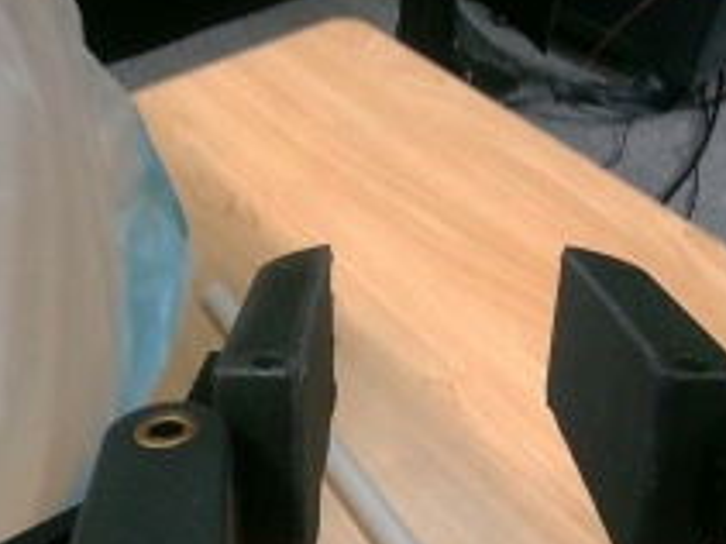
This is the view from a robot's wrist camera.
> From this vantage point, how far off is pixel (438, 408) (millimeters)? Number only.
340
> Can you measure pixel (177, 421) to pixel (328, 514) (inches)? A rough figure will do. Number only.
10
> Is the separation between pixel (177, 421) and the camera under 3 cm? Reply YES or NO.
NO
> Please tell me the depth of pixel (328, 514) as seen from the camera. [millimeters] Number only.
303
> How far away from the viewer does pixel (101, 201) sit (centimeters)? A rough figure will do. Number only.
18
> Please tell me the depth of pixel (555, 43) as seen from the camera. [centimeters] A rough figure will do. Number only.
159
